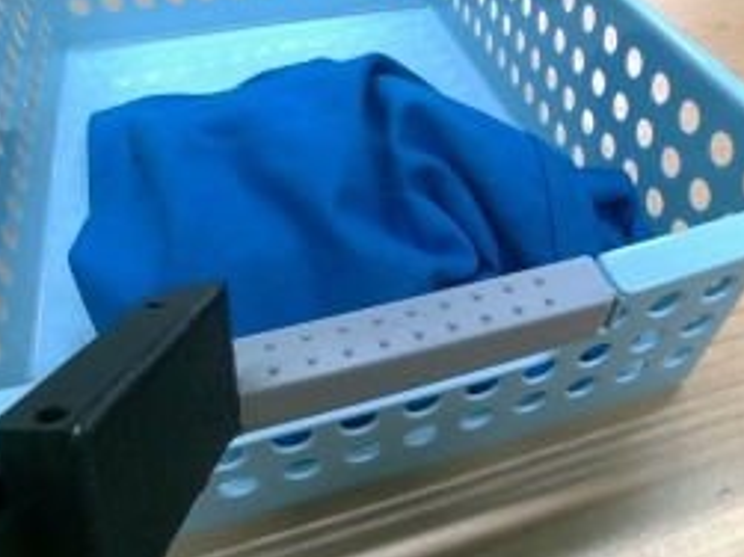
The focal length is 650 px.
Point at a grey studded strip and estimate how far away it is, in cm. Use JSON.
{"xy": [419, 333], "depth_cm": 10.7}
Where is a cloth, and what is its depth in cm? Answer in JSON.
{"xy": [312, 194], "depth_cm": 15.1}
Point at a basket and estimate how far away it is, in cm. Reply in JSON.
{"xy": [727, 220], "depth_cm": 12.9}
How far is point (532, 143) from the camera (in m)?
0.184
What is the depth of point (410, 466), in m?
0.173
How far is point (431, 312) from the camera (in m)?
0.110
